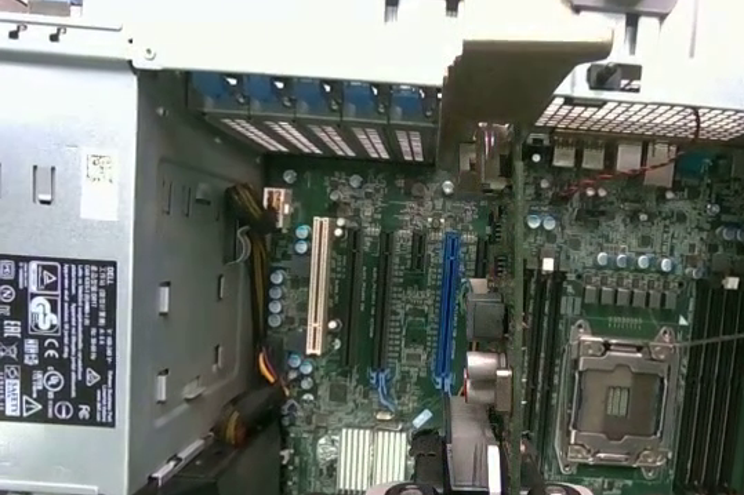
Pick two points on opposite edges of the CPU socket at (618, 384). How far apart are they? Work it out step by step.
Physical span: about 8.4 cm
Edge pixels: (613, 465), (621, 339)
Apparent span = sqrt((621 - 613)^2 + (465 - 339)^2) = 126 px
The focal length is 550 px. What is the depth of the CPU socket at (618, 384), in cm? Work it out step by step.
Distance from the camera = focal length * physical span / apparent span = 550 * 8.4 / 126 = 36.7 cm
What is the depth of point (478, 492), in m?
0.12
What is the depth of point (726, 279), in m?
0.33
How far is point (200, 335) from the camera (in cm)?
27.1
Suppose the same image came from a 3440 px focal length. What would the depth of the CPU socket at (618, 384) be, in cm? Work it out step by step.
Distance from the camera = focal length * physical span / apparent span = 3440 * 8.4 / 126 = 229.3 cm
